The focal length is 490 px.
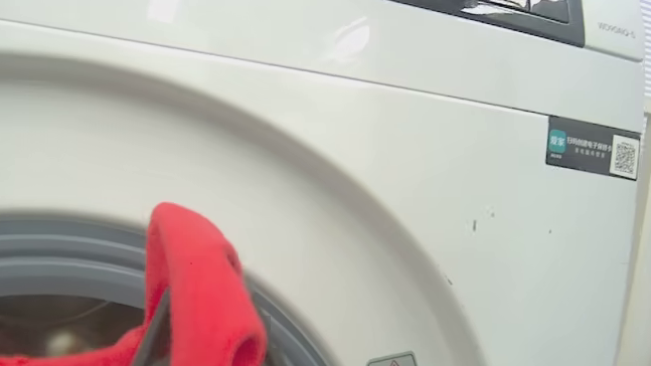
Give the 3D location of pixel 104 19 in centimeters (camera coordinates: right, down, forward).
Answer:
(-8.2, -6.2, 18.0)

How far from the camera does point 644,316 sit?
69.03 inches

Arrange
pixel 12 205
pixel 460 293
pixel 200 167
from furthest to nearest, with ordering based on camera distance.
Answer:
pixel 460 293, pixel 200 167, pixel 12 205

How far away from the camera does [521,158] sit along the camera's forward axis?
26.4 centimetres

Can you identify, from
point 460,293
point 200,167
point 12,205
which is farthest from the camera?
point 460,293

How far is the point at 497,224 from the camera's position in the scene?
0.257 metres

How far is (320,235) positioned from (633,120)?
0.178 metres

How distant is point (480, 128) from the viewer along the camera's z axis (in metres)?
0.253

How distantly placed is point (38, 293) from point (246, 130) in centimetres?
11.1

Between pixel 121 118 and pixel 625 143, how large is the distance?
25.4cm

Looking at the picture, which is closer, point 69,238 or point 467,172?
point 69,238

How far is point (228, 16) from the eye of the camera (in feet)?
0.652

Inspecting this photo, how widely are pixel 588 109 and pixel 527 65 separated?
0.043 meters

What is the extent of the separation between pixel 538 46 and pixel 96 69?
205mm

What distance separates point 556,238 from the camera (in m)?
0.274

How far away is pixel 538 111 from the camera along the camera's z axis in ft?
0.881

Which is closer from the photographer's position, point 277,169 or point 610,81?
point 277,169

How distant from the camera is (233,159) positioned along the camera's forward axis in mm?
212

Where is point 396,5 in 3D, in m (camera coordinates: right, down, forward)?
(0.029, -0.075, 0.234)

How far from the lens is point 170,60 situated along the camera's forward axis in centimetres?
19.1

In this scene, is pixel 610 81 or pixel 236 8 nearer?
pixel 236 8

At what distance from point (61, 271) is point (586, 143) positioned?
259mm

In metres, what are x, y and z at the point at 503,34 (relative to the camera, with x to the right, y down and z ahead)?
(0.079, -0.067, 0.260)
